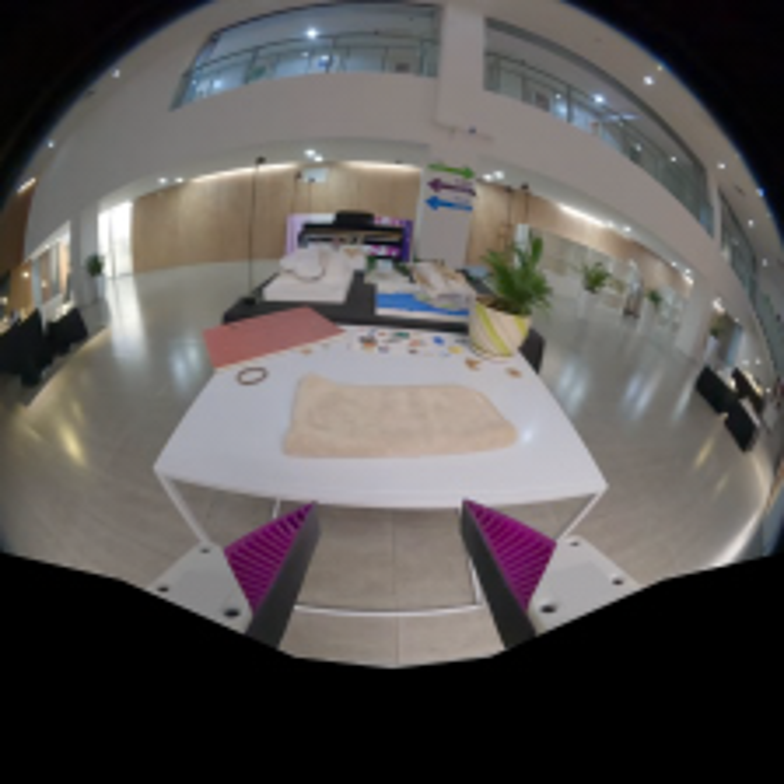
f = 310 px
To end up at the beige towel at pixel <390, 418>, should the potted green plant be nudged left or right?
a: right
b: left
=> b: left
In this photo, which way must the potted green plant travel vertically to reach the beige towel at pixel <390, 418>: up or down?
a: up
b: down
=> b: down
